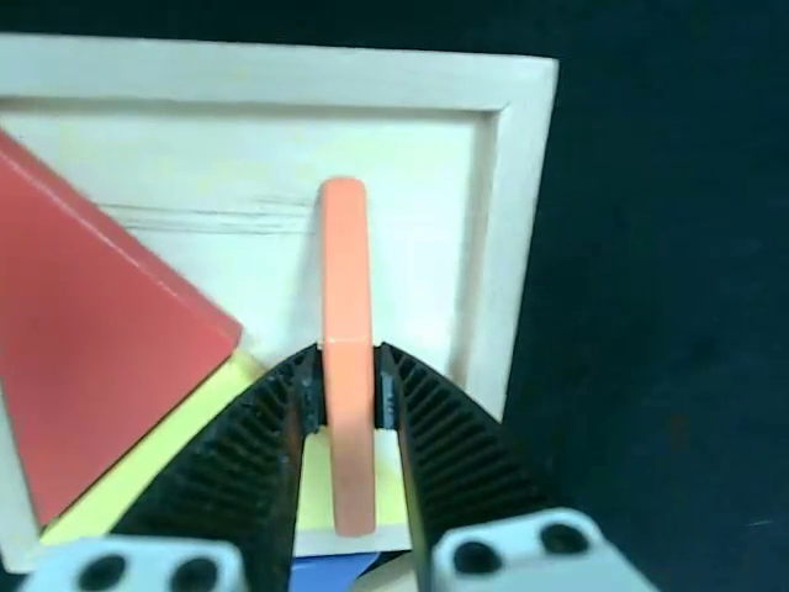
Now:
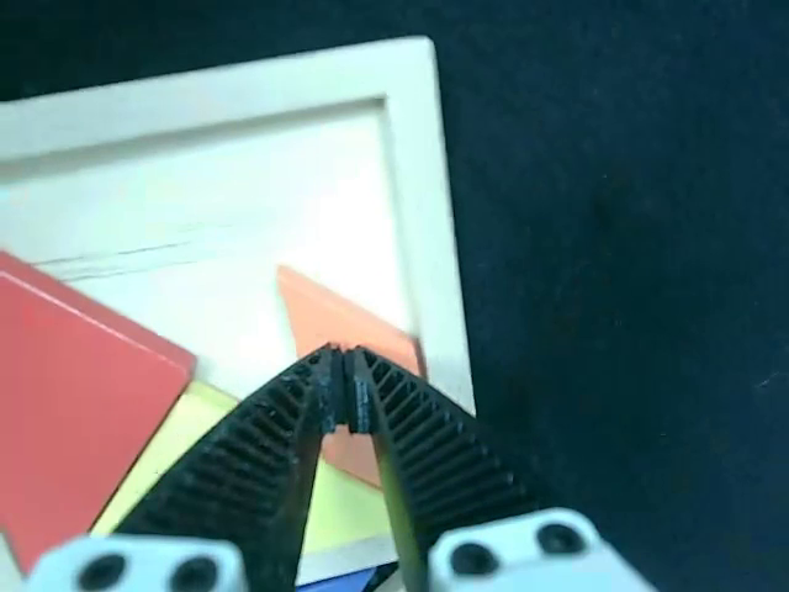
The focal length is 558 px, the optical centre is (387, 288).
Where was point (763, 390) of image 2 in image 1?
[746, 529]
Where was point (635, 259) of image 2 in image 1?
[703, 391]
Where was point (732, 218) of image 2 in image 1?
out of view
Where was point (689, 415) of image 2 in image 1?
[681, 531]
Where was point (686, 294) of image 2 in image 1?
[727, 432]
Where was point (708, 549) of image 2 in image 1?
out of view
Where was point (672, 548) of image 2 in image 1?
out of view
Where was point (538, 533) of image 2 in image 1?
on the gripper
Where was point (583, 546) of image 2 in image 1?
on the gripper
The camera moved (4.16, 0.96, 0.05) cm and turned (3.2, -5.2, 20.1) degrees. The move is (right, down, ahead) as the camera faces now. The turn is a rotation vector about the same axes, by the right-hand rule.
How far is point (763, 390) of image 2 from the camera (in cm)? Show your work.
Same point in image 1: (746, 529)
Lens distortion: small
Corrected for the turn = (746, 529) rotated by (-3.2, 5.2, -20.1) degrees = (905, 423)
Disparity in x = 905 - 763 = 142 px
Pixels from centre = 905 - 387 = 518 px
Depth = (focal length * move right - pixels from centre * move ahead) / disparity = (558 * 4.16 - 518 * 0.05) / 142 = (2321.28 - 25.9) / 142 = 2295.38 / 142 = 16.2 cm
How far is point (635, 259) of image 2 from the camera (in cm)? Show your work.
Same point in image 1: (703, 391)
Lens distortion: small
Corrected for the turn = (703, 391) rotated by (-3.2, 5.2, -20.1) degrees = (799, 298)
Disparity in x = 799 - 635 = 164 px
Pixels from centre = 799 - 387 = 412 px
Depth = (focal length * move right - pixels from centre * move ahead) / disparity = (558 * 4.16 - 412 * 0.05) / 164 = (2321.28 - 20.6) / 164 = 2300.68 / 164 = 14.0 cm
